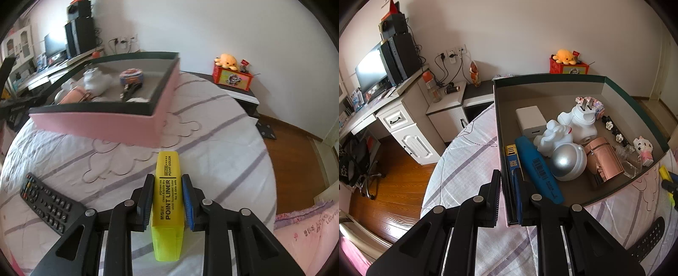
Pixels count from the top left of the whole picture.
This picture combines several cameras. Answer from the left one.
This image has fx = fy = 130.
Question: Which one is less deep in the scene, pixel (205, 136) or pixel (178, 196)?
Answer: Pixel (178, 196).

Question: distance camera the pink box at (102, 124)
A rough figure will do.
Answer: 13 centimeters.

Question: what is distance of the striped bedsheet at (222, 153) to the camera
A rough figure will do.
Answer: 14 centimeters.

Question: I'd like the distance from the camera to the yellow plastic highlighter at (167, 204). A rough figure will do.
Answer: 9 centimeters.

